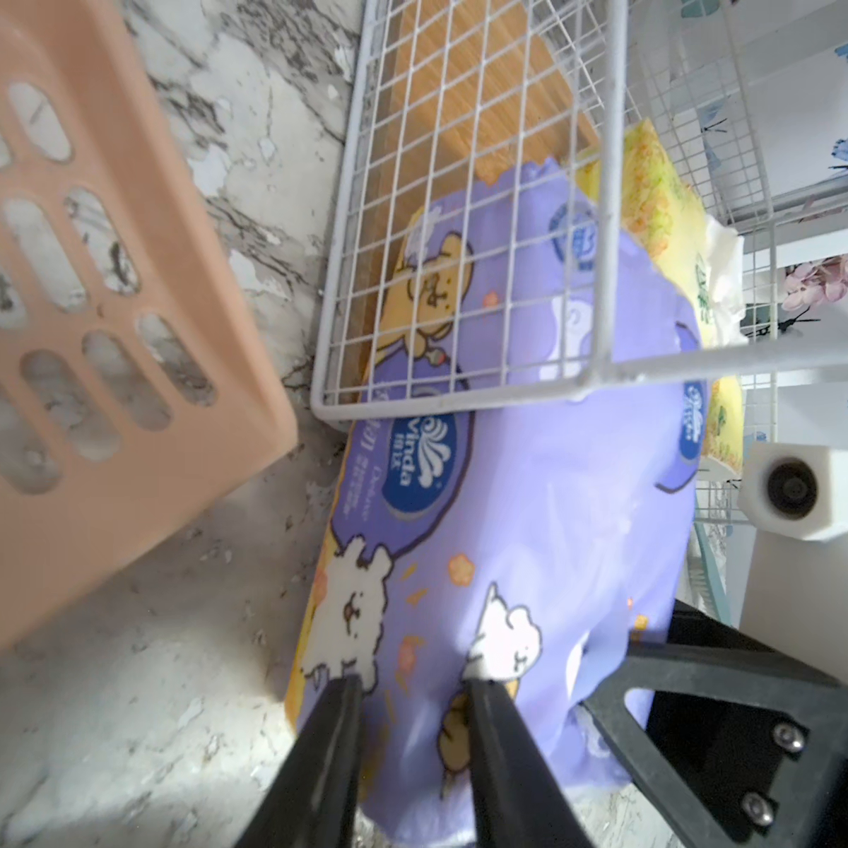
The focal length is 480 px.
the lilac pack left-right offset from the jaws: Right by 1.8 centimeters
remaining stroke from fingertips to the lilac pack: 1.1 centimeters
Vertical direction from the tool axis to the lilac pack in wrist view: Up
